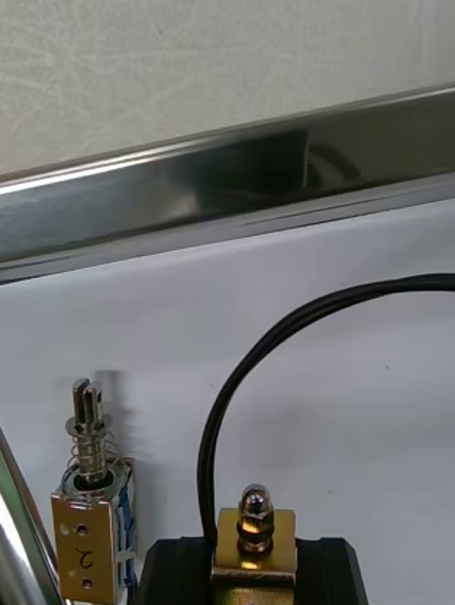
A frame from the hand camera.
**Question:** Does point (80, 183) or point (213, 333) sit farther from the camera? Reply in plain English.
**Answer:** Of the pair point (80, 183) and point (213, 333), the one farther out is point (213, 333).

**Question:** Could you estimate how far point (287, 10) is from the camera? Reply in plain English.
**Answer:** From the lens, point (287, 10) is about 10.2 cm away.

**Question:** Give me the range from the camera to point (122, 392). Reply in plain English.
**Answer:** The depth of point (122, 392) is 12.6 cm.

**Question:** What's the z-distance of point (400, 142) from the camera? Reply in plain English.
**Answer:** The distance from the camera to point (400, 142) comes out to 8.0 cm.

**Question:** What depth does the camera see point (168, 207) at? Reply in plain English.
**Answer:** From the viewpoint of this photo, point (168, 207) is 8.4 cm away.

